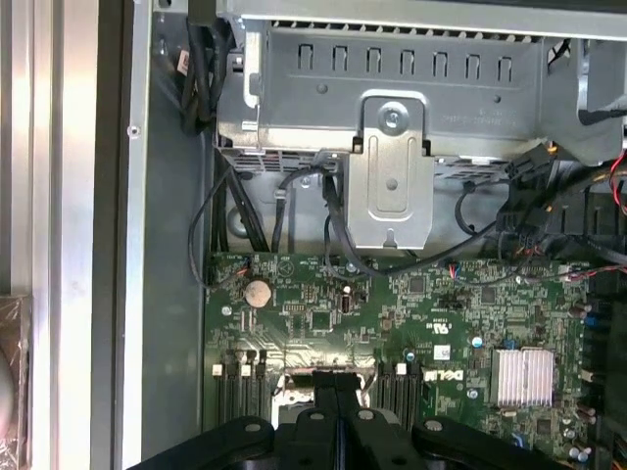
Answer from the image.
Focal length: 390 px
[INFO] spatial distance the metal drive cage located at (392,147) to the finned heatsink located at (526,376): 22 cm.
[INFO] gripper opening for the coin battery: 2 cm.
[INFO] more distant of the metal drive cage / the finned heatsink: The finned heatsink.
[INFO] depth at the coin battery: 29 cm.
